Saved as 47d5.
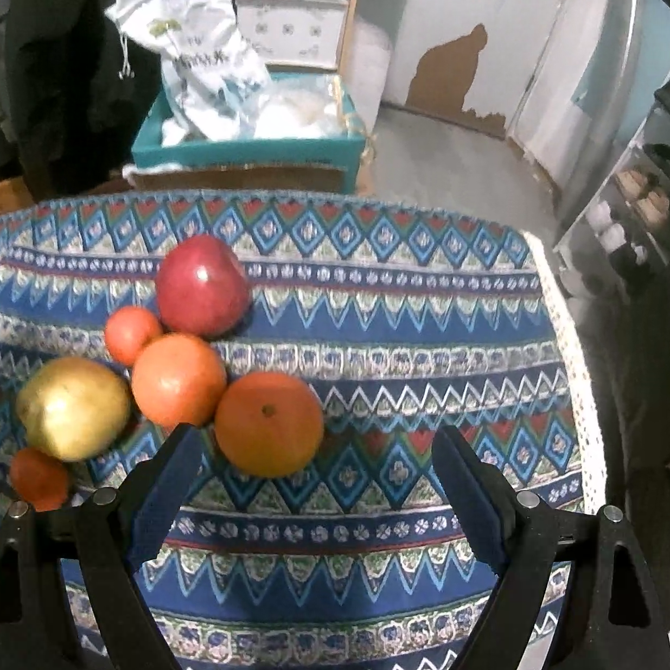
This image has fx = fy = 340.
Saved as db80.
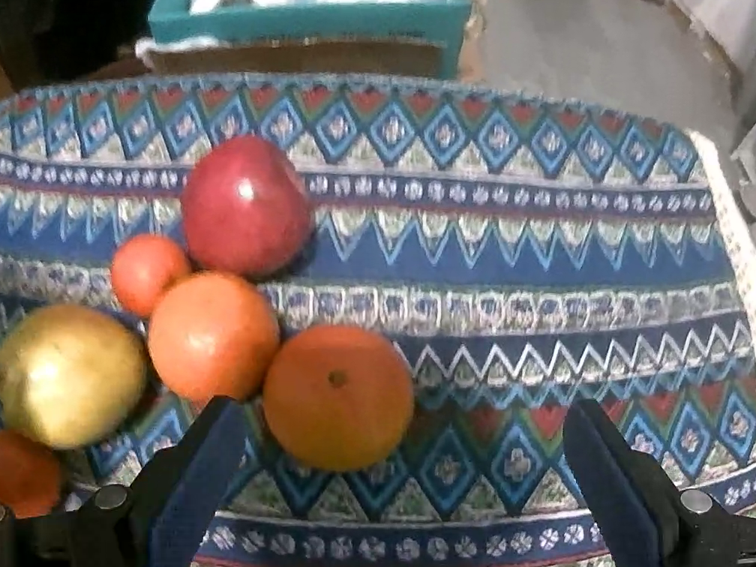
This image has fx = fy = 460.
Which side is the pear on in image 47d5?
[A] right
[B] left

B

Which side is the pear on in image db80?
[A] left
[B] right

A

